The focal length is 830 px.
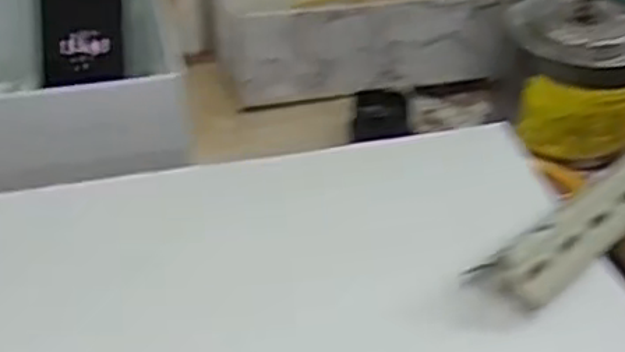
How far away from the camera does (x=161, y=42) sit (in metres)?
0.718

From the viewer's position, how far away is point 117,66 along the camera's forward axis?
0.707 meters

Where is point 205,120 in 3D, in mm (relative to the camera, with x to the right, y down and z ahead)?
(-91, -47, 737)

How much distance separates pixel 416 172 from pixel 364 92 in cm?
18.1

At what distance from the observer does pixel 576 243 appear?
47.6 centimetres

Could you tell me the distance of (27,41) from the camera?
748 millimetres

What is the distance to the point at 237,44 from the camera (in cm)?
71.0

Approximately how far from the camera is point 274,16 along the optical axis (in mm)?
704

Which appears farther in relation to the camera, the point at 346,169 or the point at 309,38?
the point at 309,38

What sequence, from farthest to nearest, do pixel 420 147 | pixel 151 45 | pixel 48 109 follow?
pixel 151 45
pixel 48 109
pixel 420 147

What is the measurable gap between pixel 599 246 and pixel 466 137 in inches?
5.01

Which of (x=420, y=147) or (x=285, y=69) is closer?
(x=420, y=147)

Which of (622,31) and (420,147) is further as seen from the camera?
(622,31)

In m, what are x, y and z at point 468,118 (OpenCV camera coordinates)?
(0.145, -0.054, 0.774)

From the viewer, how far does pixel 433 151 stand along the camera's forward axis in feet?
1.873

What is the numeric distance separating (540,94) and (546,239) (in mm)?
251

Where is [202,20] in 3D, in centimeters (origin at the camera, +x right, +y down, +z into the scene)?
(-9.7, -13.9, 77.1)

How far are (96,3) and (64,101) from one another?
0.095 metres

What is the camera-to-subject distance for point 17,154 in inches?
25.74

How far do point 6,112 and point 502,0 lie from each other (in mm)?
416

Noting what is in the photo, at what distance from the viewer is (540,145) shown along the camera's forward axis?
702 millimetres

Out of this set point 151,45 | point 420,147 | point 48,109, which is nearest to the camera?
point 420,147
